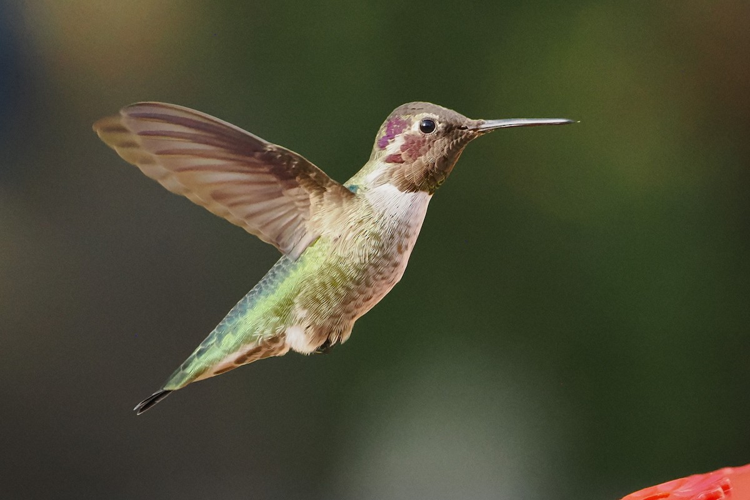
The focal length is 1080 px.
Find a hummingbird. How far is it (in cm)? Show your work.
Pixel: (300, 218)
Opposite edges: (124, 158), (570, 120)
Span in pixels = sqrt((570 - 124)^2 + (158 - 120)^2) = 448 px
Real span ≈ 7.9 cm
Distance = focal length * real span / span in pixels = 1080 * 7.9 / 448 = 19.0 cm
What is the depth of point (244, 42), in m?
0.245
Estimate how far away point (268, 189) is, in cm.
18.3
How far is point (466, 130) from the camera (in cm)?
18.6
